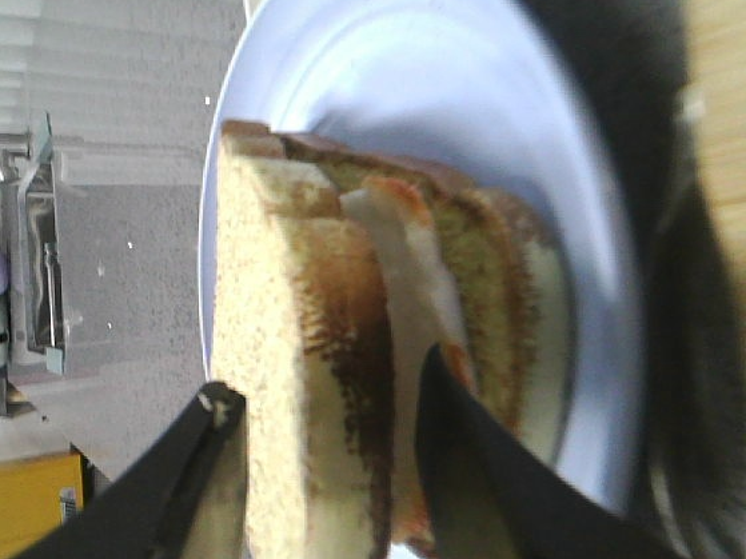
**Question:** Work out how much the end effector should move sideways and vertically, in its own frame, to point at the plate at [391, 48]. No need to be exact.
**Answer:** 2cm to the right / 6cm up.

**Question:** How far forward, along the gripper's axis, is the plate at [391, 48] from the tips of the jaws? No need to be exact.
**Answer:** 12cm.

